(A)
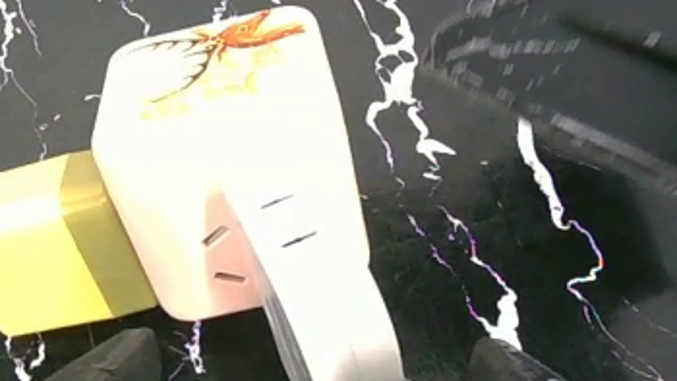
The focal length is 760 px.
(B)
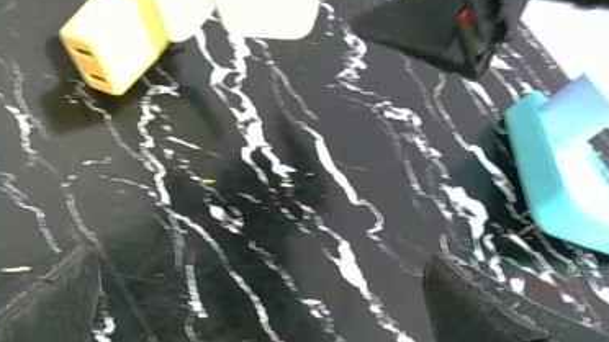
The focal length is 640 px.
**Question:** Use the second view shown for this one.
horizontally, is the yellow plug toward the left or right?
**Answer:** Left

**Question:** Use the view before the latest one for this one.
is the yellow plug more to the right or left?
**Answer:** Left

